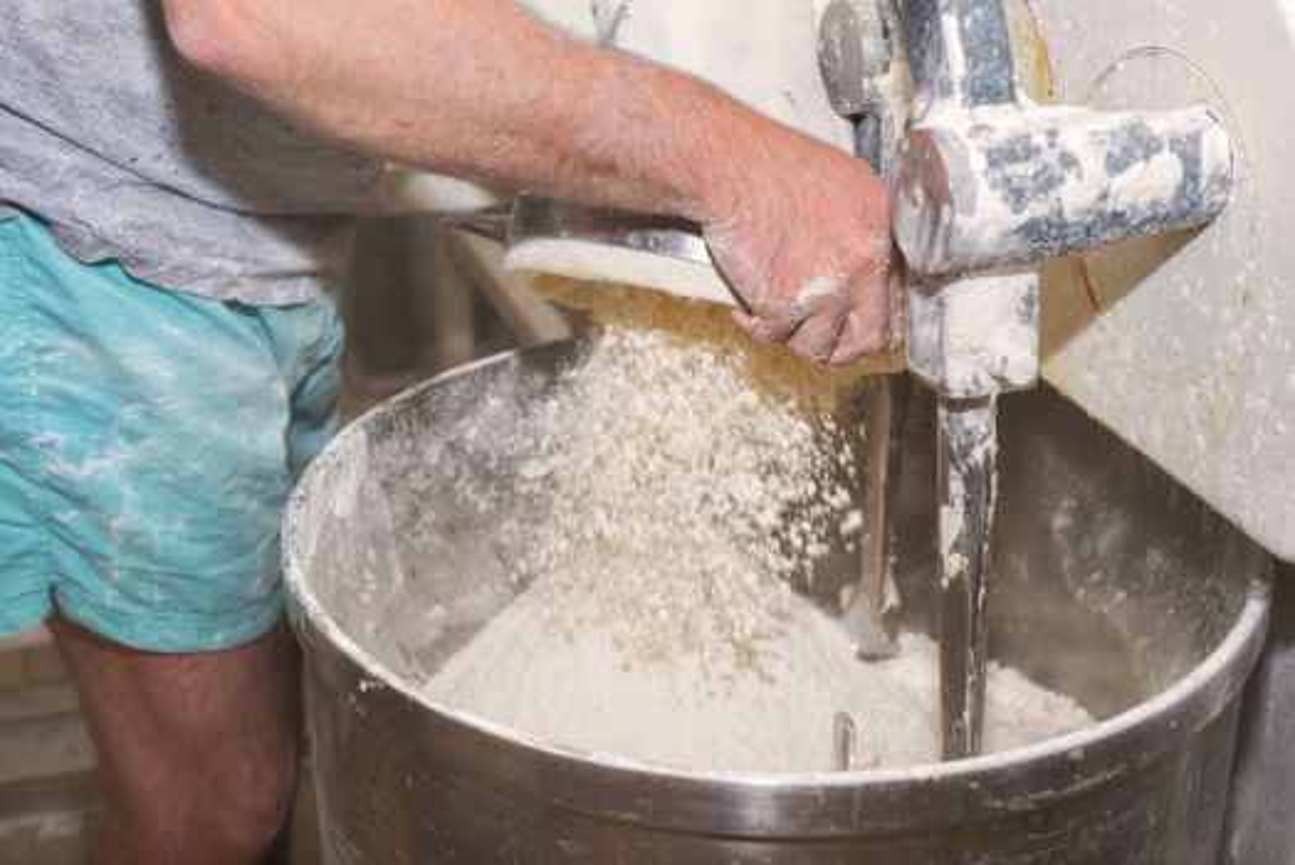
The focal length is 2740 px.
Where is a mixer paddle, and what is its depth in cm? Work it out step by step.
Location: (965, 567)
Edges: (960, 757), (970, 399)
Span in pixels = sqrt((970 - 960)^2 + (757 - 399)^2) = 358 px
Actual span: about 23.0 cm
Depth = focal length * actual span / span in pixels = 2740 * 23.0 / 358 = 176.0 cm
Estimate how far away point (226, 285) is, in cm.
202.7
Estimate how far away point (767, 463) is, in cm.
199.4
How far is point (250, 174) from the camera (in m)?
1.99
